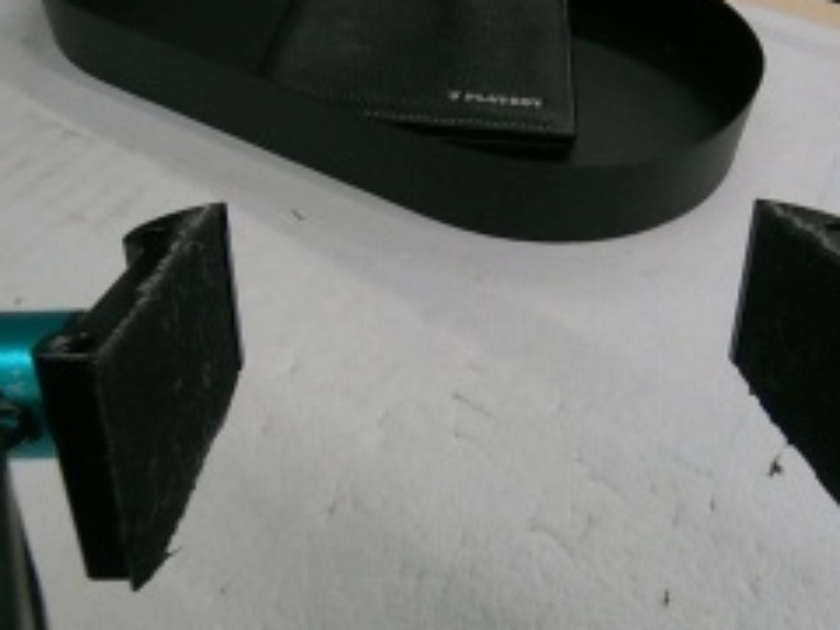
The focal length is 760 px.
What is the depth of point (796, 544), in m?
0.169
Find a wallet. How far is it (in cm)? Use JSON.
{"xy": [428, 61], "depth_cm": 27.6}
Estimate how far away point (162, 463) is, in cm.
8.7
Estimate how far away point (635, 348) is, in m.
0.207
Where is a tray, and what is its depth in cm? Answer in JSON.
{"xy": [666, 173], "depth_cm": 22.3}
